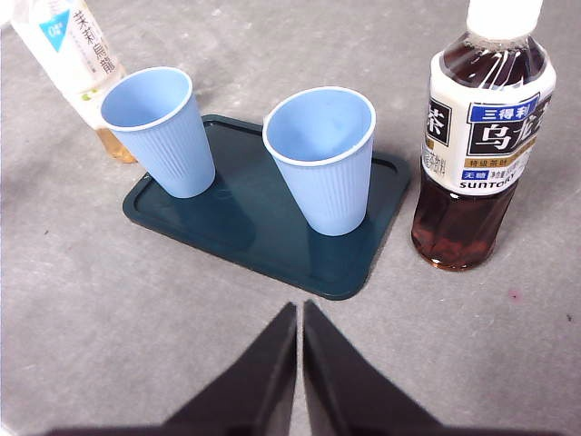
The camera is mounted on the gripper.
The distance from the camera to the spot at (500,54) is 7.8 inches.
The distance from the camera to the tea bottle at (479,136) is 8.6 inches.
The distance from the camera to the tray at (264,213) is 15.7 inches.
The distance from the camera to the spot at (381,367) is 11.8 inches.
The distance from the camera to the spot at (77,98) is 16.5 inches.
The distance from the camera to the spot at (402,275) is 13.4 inches.
